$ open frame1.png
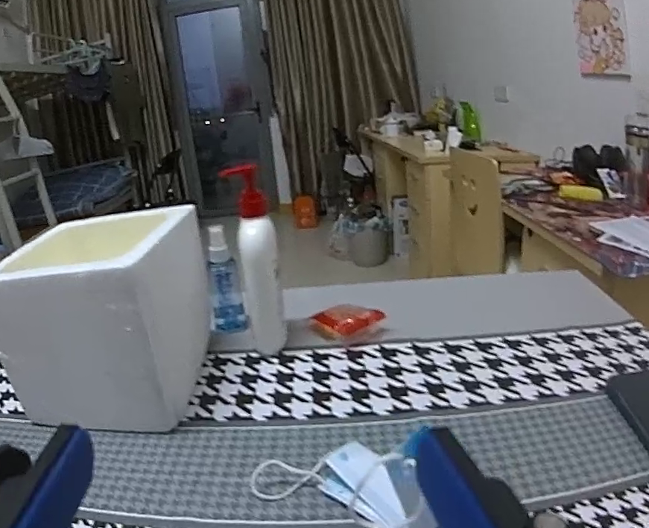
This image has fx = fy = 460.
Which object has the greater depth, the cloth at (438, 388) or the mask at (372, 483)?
The cloth
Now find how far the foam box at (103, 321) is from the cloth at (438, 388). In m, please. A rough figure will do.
0.3 m
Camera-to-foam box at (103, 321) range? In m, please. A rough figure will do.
0.3 m
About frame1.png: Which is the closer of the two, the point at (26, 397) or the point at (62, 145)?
The point at (26, 397)
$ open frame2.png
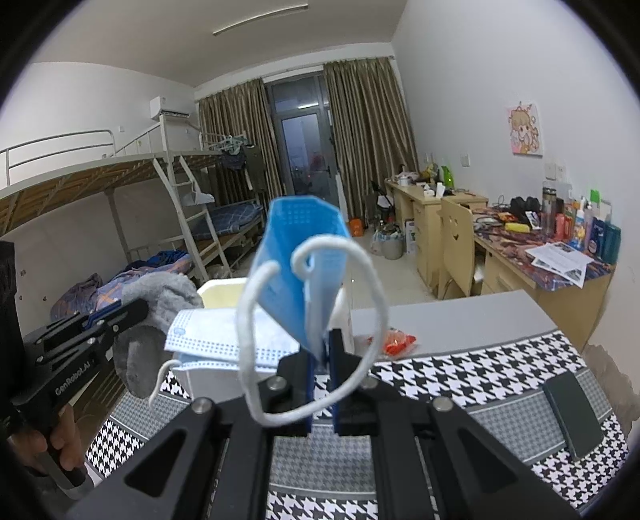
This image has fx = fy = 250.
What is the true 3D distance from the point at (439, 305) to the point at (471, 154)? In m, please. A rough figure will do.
1.8 m
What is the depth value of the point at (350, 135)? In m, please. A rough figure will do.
3.2 m
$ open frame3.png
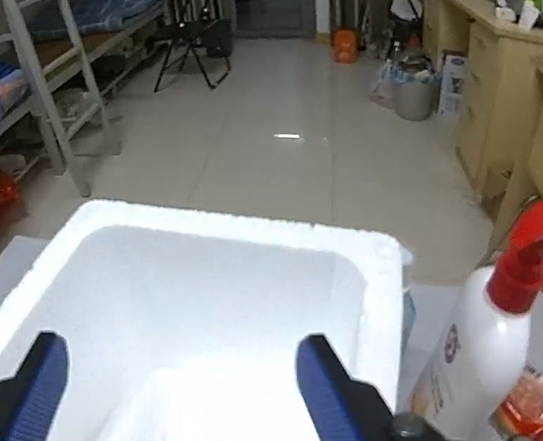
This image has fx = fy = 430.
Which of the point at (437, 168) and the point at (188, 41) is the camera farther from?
The point at (188, 41)
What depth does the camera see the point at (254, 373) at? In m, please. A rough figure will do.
0.3 m
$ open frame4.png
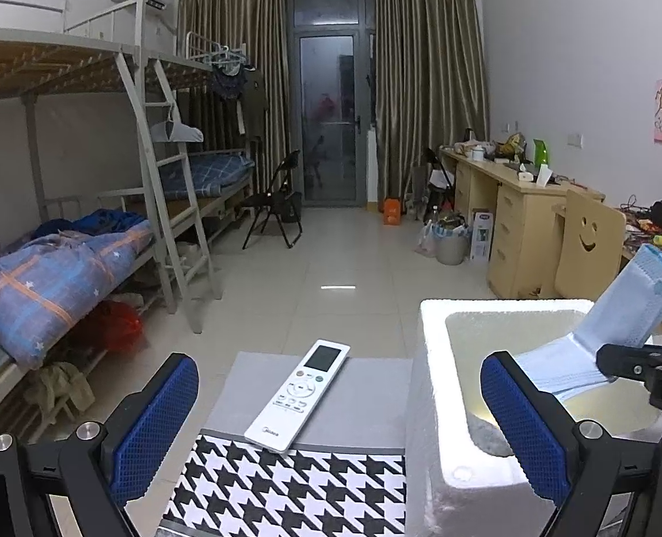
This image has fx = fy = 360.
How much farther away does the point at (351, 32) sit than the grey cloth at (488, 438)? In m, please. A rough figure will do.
2.9 m
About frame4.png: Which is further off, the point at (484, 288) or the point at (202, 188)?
The point at (202, 188)
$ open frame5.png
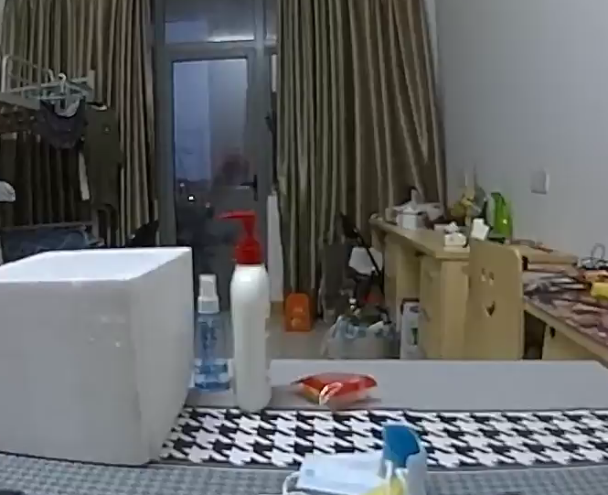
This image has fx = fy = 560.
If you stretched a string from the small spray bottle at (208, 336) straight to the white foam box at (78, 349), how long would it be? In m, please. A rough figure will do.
0.2 m
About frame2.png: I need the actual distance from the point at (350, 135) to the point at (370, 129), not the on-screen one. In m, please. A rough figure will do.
0.3 m
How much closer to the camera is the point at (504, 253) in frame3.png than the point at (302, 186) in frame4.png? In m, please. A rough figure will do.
3.7 m
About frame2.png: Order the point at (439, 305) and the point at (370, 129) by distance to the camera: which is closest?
The point at (439, 305)
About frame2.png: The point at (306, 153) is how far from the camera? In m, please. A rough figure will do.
3.6 m
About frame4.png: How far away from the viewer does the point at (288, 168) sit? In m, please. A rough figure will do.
2.6 m
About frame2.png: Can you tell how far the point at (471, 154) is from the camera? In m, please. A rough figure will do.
1.6 m
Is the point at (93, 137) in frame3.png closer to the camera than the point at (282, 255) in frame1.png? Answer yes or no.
Yes
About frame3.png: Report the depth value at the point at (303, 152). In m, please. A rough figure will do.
2.0 m
